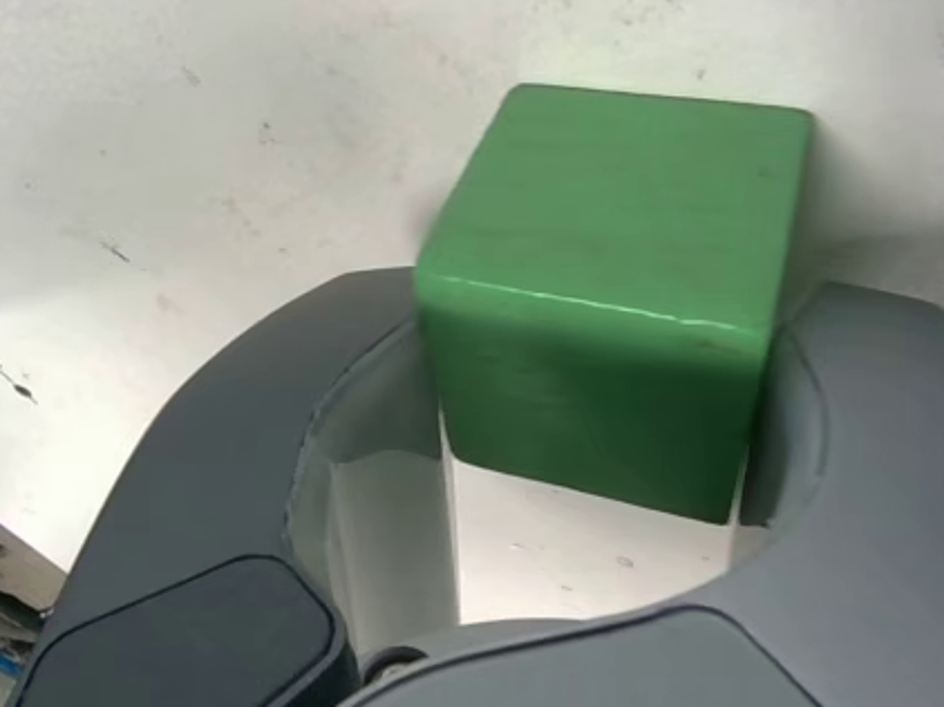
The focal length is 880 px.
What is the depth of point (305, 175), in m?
0.15
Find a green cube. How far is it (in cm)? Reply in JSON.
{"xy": [602, 260], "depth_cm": 9.8}
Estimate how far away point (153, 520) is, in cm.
8.2
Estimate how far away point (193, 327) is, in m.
0.21
